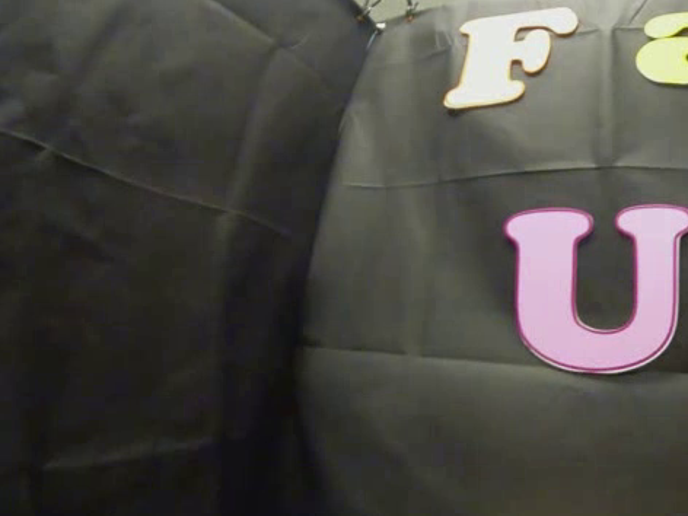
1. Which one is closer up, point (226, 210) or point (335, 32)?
point (226, 210)
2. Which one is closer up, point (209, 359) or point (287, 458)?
point (209, 359)
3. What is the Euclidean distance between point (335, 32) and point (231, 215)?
about 56.9 cm
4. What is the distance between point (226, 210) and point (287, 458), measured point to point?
about 52.1 cm
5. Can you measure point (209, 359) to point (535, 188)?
about 61.7 cm
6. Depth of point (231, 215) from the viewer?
about 75.5 cm
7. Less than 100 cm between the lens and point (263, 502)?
yep
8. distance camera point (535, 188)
about 73.5 cm
